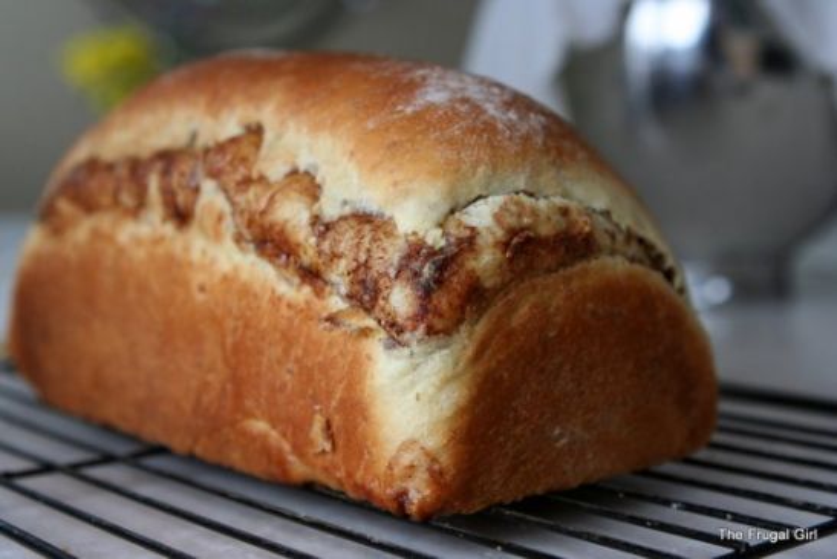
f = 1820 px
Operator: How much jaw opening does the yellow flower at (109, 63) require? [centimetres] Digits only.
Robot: 5.5
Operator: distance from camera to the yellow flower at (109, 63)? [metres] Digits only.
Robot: 1.054
